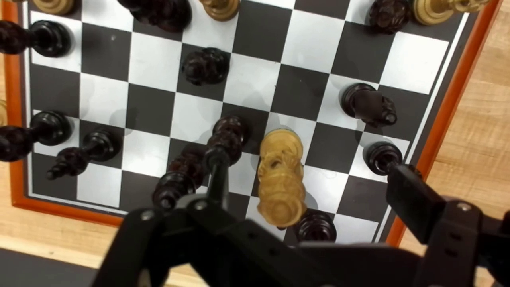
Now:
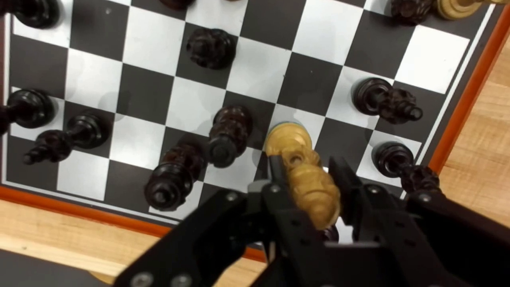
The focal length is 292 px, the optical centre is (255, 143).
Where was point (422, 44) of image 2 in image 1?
[404, 49]
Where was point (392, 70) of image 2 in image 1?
[376, 75]
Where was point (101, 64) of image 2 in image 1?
[109, 85]
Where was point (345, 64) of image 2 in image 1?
[331, 72]
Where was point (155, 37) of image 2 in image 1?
[156, 58]
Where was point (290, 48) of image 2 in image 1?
[279, 61]
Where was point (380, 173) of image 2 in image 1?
[372, 172]
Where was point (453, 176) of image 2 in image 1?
[445, 171]
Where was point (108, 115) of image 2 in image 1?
[119, 130]
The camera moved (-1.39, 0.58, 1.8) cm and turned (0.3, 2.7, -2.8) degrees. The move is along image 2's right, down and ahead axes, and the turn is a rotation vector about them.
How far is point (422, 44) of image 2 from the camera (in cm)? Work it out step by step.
Match in image 1: (404, 49)
Lens distortion: small
Without the rotation = (404, 49) rotated by (-0.3, -2.7, 2.8) degrees = (391, 60)
Disparity in x = 391 − 422 = -31 px
Pixels from centre = 391 − 255 = 136 px
Depth = (focal length × move right − pixels from centre × move ahead) / disparity = (292 × (-1.39) − 136 × 1.8) / (-31) = (-405.88 − 244.8) / (-31) = -650.68 / (-31) = 21.0 cm
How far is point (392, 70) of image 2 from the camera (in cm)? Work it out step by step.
Match in image 1: (376, 75)
Lens distortion: small
Without the rotation = (376, 75) rotated by (-0.3, -2.7, 2.8) degrees = (363, 83)
Disparity in x = 363 − 392 = -29 px
Pixels from centre = 363 − 255 = 108 px
Depth = (focal length × move right − pixels from centre × move ahead) / disparity = (292 × (-1.39) − 108 × 1.8) / (-29) = (-405.88 − 194.4) / (-29) = -600.28 / (-29) = 20.7 cm
